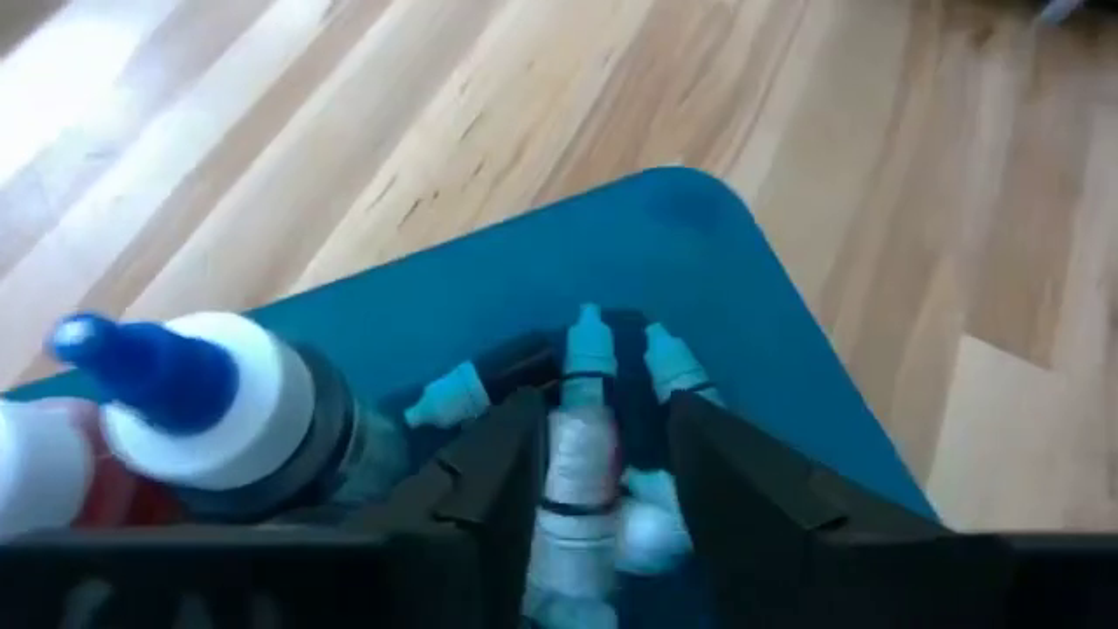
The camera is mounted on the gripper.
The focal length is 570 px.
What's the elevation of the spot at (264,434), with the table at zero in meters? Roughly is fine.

0.09 meters

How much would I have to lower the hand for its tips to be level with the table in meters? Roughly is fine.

0.08 meters

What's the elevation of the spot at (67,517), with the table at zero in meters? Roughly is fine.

0.09 meters

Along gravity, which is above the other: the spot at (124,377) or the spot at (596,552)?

The spot at (124,377)

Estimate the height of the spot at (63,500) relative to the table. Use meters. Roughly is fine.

0.09 meters

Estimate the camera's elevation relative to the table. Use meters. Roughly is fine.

0.19 meters

